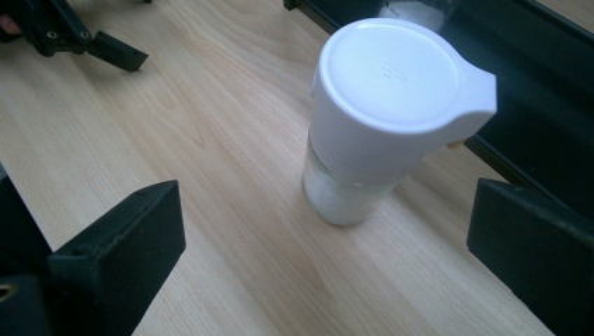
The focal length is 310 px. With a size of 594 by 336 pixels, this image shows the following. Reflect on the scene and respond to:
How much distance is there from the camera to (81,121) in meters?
0.264

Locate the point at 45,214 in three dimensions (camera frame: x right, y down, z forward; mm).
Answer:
(-190, 36, 228)

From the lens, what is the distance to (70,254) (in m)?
0.053

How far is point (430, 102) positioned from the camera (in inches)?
4.94

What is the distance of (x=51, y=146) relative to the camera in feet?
0.827

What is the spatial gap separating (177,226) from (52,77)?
29.7 cm

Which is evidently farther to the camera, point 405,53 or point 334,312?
point 334,312

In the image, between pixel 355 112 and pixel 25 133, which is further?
pixel 25 133

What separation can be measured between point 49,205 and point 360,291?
242 mm

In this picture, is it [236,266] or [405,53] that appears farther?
[236,266]

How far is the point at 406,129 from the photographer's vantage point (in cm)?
11.9

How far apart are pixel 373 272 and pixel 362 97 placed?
14.7cm

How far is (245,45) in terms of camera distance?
0.312 metres

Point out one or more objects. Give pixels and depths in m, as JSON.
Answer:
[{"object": "jar", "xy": [381, 119], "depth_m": 0.120}]

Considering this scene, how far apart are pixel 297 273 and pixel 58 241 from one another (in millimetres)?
177

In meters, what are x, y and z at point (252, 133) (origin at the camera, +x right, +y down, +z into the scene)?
(-0.038, -0.030, 0.267)

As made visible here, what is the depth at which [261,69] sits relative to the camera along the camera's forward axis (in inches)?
11.78

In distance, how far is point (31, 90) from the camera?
0.901 ft
